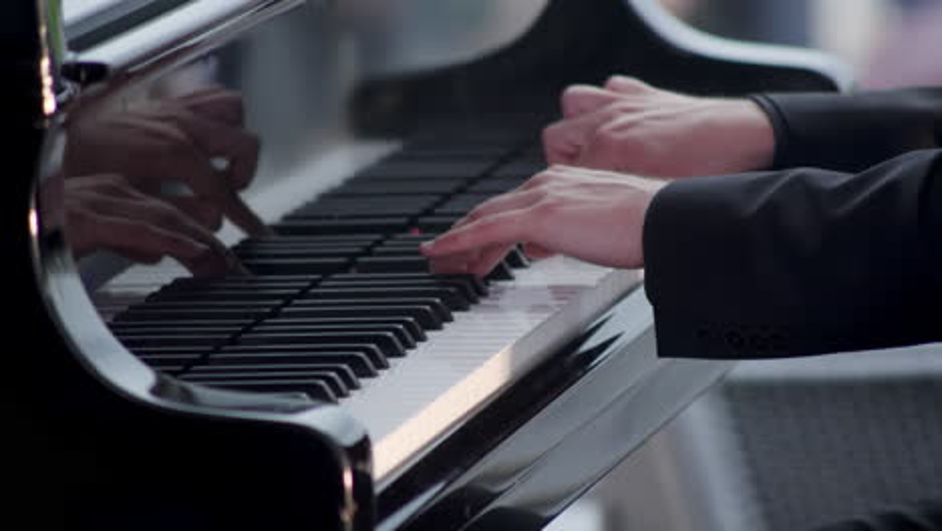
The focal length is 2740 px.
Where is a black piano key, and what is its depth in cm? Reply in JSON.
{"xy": [280, 371], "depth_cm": 144.3}
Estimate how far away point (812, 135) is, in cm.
189.2
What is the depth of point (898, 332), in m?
1.55
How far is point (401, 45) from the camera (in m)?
2.00
